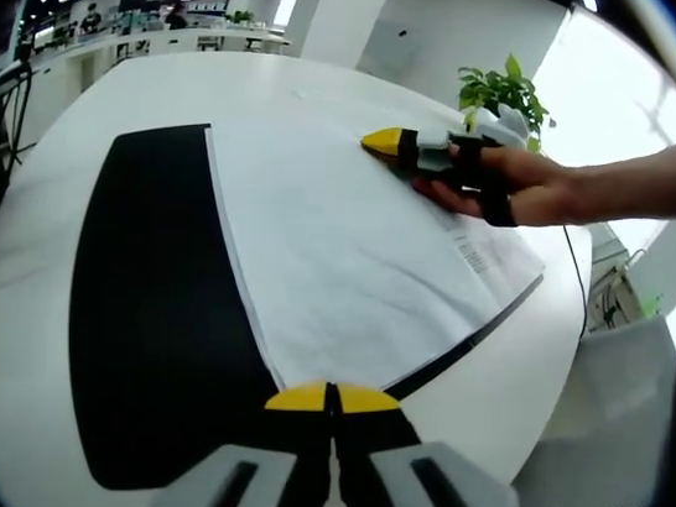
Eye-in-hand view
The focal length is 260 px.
[request] Estimate the distance that separates the spot at (370, 97) and the black cover at (151, 324). (in cm) Tell me briefly.
[reply] Just about 69.5 cm.
[request] What's nearer the camera in this picture, the black cover at (151, 324) or the spot at (424, 400)? Answer in a sentence.
[reply] The black cover at (151, 324) is nearer.
[request] Camera-wise, the spot at (348, 256) or the spot at (370, 97), which is closer? Answer in a sentence.
[reply] The nearer one is the spot at (348, 256).
